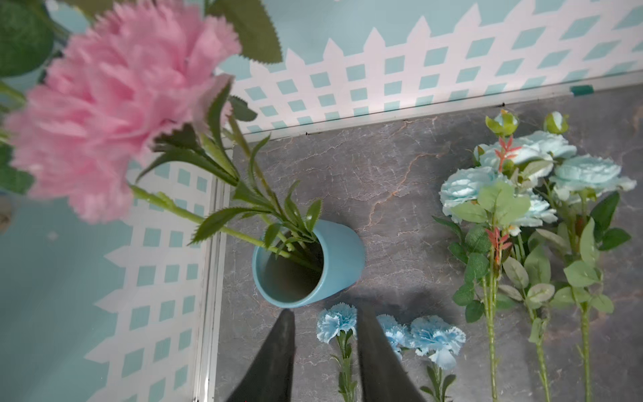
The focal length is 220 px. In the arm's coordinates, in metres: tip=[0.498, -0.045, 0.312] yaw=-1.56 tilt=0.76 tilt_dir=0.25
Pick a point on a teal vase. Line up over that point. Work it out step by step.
Teal vase: pixel (278, 286)
Spot straight below the gripper: (365, 275)
Offset right in the image ≈ -0.068 m
Offset up in the image ≈ 0.002 m
Image right, in the arm's axes = (cos(yaw), sin(yaw)) = (cos(-1.56), sin(-1.56)) = (0.011, -1.000)
Image up, in the arm's axes = (-sin(yaw), cos(yaw)) = (1.000, 0.011)
Move = offset right × image right + offset up × image up = -0.068 × (0.011, -1.000) + 0.002 × (1.000, 0.011) = (0.001, 0.068) m
New position = tip + move = (0.498, -0.045) + (0.001, 0.068) = (0.499, 0.023) m
Distance to move = √(0.001² + 0.068²) = 0.068 m
Lined up already (within 0.02 m)? 0.068 ≥ 0.02, so no
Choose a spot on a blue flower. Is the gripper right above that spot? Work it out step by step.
Blue flower: pixel (436, 335)
Spot straight below the gripper: (365, 275)
Offset right in the image ≈ 0.089 m
Offset up in the image ≈ -0.066 m
Image right, in the arm's axes = (cos(yaw), sin(yaw)) = (cos(-1.56), sin(-1.56)) = (0.011, -1.000)
Image up, in the arm's axes = (-sin(yaw), cos(yaw)) = (1.000, 0.011)
Move = offset right × image right + offset up × image up = 0.089 × (0.011, -1.000) + (-0.066) × (1.000, 0.011) = (-0.065, -0.090) m
New position = tip + move = (0.498, -0.045) + (-0.065, -0.090) = (0.433, -0.135) m
Distance to move = √((-0.065)² + (-0.090)²) = 0.111 m
Lined up (within 0.02 m)? 0.111 ≥ 0.02, so no
